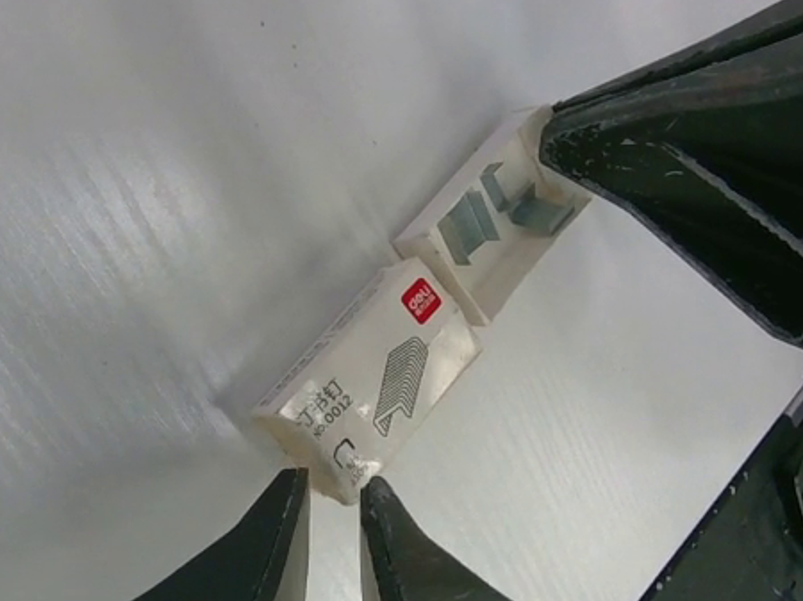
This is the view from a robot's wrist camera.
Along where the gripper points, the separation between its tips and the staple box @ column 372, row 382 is 0.9 in.
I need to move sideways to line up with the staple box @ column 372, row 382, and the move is 0.4 in right.
